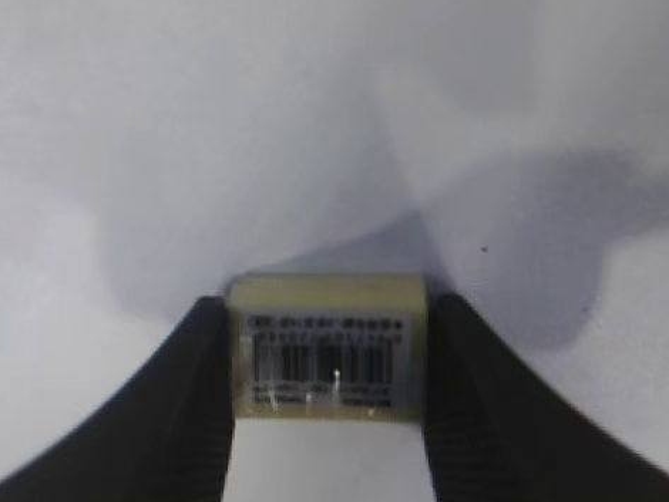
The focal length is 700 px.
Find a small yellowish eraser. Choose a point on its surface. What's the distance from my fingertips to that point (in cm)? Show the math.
Where the fingertips would meet: pixel (325, 317), depth ≈ 12.1 cm
Small yellowish eraser: pixel (323, 346), depth ≈ 10.9 cm
Forward = object depth - fingertip depth = 10.9 - 12.1 = -1.2 cm
Right of the fingertips ≈ 0.0 cm
Down from the fingertips ≈ 0.2 cm
Total distance = √(forward² + right² + down²) = √((-1.2)² + 0.0² + 0.2²) = 1.2 cm
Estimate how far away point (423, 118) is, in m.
0.109
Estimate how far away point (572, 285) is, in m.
0.114
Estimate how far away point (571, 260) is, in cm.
11.3
